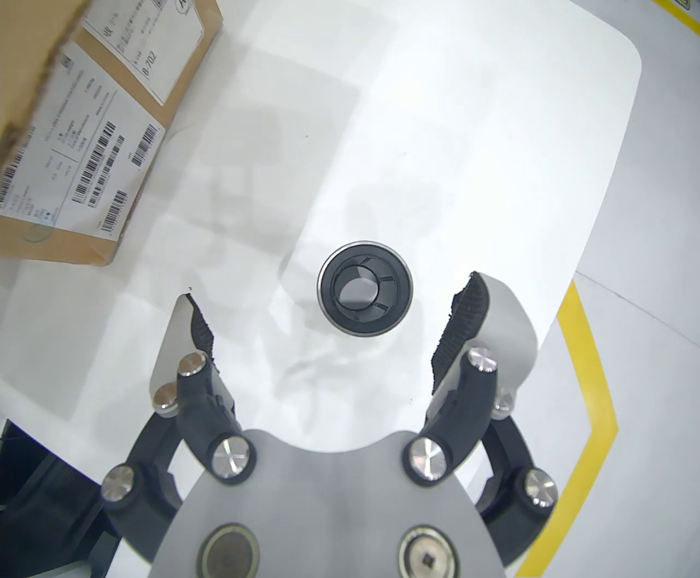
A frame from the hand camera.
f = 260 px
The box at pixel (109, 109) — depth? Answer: 16.1 cm
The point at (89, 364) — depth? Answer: 20.9 cm
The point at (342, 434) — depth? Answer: 20.4 cm
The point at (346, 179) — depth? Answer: 21.0 cm
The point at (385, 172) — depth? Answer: 21.0 cm
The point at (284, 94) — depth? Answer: 21.4 cm
